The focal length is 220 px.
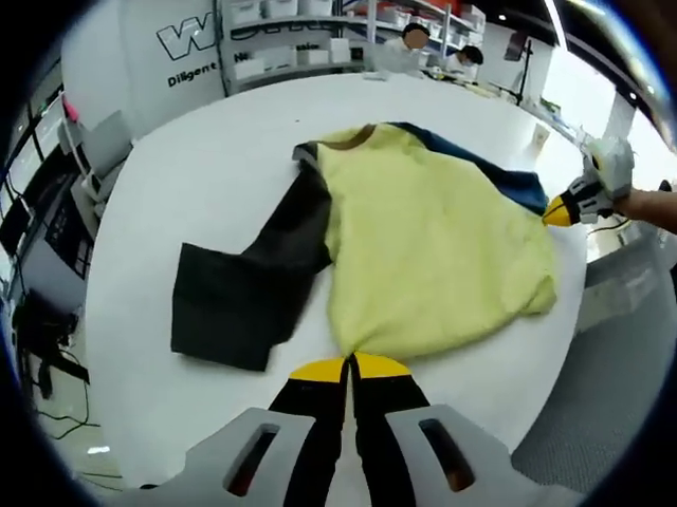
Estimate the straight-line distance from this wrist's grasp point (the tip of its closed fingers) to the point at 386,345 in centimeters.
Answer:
3.6

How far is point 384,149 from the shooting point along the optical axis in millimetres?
322

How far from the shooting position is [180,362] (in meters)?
0.140

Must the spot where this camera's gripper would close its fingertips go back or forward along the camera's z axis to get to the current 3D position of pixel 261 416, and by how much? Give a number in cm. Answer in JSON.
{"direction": "back", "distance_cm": 7.1}

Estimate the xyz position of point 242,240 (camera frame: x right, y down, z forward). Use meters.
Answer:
(-0.105, -0.013, 0.220)

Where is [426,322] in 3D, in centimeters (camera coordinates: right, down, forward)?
(6.0, 5.0, 14.7)

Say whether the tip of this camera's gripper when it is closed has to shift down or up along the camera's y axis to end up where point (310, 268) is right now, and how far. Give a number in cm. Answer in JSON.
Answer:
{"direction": "up", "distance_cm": 3.7}

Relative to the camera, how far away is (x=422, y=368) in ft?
0.484

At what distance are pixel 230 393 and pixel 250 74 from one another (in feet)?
7.259

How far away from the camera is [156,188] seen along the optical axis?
293 mm

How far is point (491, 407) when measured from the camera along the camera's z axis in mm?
121

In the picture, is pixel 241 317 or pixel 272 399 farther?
pixel 241 317

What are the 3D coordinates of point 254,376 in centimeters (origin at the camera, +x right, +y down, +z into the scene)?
(-6.7, 9.4, 14.3)

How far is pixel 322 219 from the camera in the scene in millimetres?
214

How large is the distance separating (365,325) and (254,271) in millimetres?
102

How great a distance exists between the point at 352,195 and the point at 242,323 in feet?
0.573

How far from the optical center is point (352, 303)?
0.523 feet

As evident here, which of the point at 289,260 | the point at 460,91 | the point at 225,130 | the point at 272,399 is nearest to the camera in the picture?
the point at 272,399

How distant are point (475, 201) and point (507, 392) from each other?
21.5cm

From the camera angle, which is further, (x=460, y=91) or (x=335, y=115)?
(x=460, y=91)

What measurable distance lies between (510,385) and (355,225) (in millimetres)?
214

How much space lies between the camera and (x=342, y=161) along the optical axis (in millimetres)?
296

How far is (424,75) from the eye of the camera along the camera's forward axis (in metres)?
1.117

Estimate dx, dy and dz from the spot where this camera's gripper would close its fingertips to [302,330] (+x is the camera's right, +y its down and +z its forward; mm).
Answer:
(-29, 10, 43)

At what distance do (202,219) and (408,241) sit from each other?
0.243m

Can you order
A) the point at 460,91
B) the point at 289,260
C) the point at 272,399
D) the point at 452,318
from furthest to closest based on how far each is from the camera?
the point at 460,91 > the point at 289,260 > the point at 452,318 > the point at 272,399

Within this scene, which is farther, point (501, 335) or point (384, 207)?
point (384, 207)
